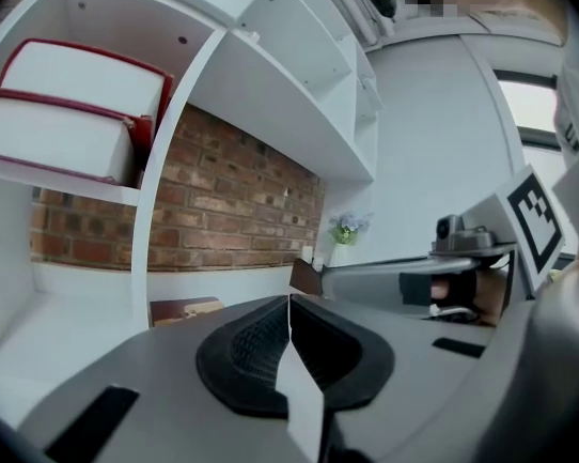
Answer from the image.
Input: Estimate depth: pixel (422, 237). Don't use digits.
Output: Twenty inches.
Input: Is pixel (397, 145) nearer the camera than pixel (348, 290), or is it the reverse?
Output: Pixel (348, 290).
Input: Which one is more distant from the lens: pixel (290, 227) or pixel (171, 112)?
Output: Pixel (290, 227).
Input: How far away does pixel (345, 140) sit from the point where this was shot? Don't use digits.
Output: Fifteen inches.
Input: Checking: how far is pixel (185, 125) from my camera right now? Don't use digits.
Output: Fourteen inches.
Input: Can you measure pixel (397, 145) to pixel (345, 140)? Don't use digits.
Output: Sixteen inches.
